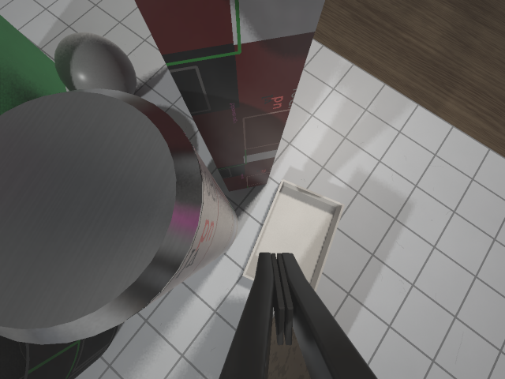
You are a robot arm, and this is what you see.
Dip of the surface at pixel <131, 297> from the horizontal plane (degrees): 45 degrees
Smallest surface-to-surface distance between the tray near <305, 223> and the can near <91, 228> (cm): 1.6 cm
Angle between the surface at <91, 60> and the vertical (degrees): 54 degrees
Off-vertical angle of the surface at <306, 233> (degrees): 90 degrees
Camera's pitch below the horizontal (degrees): 77 degrees
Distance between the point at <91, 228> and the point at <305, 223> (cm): 15.2 cm
